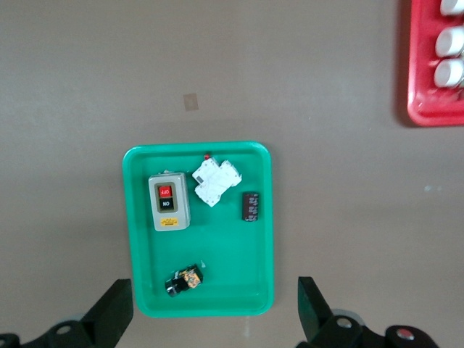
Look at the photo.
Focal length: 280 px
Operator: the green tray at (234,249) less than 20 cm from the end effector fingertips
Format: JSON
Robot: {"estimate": false}
